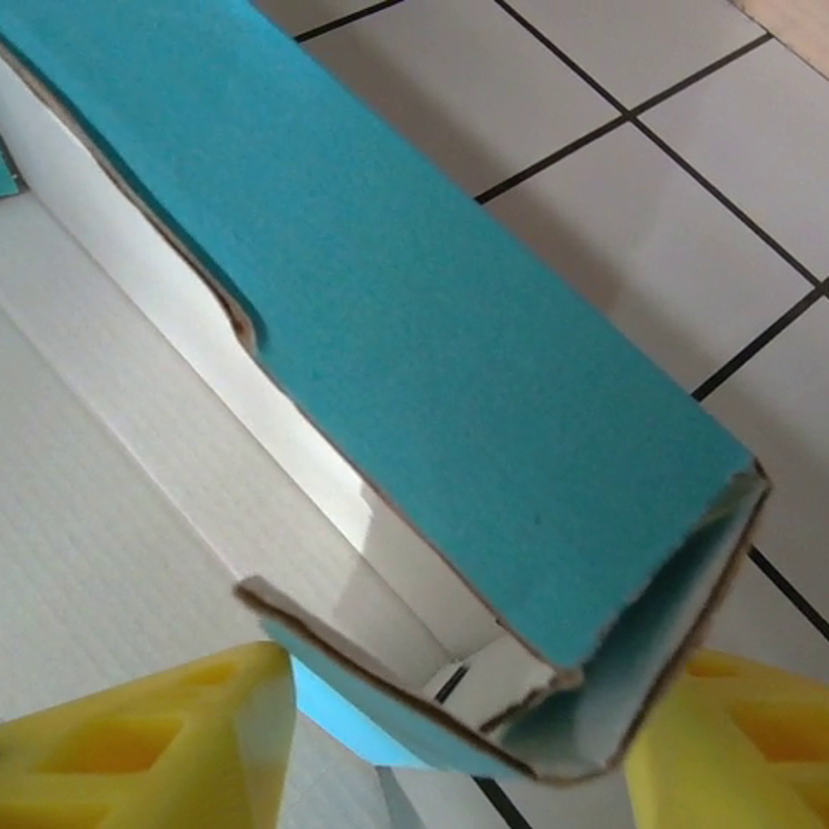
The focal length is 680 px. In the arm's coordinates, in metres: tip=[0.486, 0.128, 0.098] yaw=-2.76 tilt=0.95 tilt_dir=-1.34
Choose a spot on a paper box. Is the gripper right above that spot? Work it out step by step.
Paper box: pixel (537, 496)
Where the gripper would land: (385, 718)
Offset right in the image ≈ 0.008 m
Offset up in the image ≈ 0.020 m
Image right, in the arm's axes = (cos(yaw), sin(yaw)) = (cos(-2.76), sin(-2.76)) = (-0.928, -0.372)
Image up, in the arm's axes = (-sin(yaw), cos(yaw)) = (0.372, -0.928)
Move = offset right × image right + offset up × image up = 0.008 × (-0.928, -0.372) + 0.020 × (0.372, -0.928) = (0.000, -0.022) m
New position = tip + move = (0.486, 0.128) + (0.000, -0.022) = (0.486, 0.106) m
Length of the move = √(0.000² + (-0.022)²) = 0.022 m
Lined up (within 0.02 m)? 0.022 ≥ 0.02, so no
